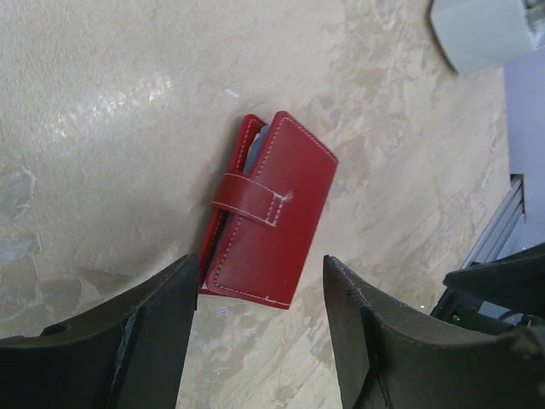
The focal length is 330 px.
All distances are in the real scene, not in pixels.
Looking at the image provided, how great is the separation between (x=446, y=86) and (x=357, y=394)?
351 millimetres

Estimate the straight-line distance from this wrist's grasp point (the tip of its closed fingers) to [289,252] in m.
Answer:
0.053

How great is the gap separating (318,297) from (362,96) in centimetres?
16.1

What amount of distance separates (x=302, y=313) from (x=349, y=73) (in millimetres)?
182

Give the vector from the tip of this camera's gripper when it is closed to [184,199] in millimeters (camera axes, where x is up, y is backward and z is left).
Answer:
(28, -28, 42)

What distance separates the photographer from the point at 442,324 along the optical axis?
7.6cm

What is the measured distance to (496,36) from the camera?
0.962 feet

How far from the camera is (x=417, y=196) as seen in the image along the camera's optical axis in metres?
0.337

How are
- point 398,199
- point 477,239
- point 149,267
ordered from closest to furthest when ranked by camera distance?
1. point 149,267
2. point 398,199
3. point 477,239

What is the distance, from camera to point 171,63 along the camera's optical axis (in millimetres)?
163

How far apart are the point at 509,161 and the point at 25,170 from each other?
627 mm

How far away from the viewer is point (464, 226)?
428 millimetres

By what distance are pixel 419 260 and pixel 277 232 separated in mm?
231

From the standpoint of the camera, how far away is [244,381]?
21.9 centimetres

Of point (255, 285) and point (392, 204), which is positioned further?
point (392, 204)

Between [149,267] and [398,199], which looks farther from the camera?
[398,199]

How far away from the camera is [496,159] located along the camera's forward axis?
0.471 meters

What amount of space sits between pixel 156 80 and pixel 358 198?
0.179 m

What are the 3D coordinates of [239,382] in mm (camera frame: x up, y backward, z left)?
(-115, -217, 25)

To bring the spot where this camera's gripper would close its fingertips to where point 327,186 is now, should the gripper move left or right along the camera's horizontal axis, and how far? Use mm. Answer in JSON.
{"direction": "right", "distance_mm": 40}

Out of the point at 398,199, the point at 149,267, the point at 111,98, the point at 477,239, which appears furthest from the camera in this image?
the point at 477,239

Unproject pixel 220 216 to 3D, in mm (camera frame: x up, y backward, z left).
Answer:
(-5, -177, 31)

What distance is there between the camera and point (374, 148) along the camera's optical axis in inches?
11.01

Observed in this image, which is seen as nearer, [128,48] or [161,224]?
[128,48]

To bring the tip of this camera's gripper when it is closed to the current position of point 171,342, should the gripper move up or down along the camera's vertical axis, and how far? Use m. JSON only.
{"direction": "down", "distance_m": 0.020}

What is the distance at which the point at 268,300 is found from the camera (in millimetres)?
193

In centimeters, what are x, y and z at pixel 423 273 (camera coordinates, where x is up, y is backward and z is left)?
(-7.4, -36.8, -16.2)
